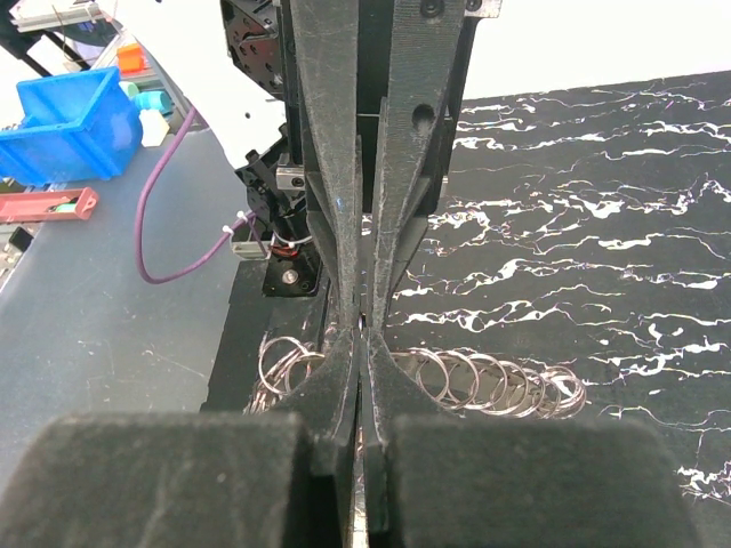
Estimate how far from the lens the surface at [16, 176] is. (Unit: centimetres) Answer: I'd estimate 76.9 centimetres.
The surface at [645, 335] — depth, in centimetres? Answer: It's 42.9 centimetres away.
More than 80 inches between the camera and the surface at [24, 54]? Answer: no
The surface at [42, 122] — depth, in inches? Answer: Its depth is about 32.2 inches.
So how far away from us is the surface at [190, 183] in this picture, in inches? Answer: 27.6 inches from the camera.
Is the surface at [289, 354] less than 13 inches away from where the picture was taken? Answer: no
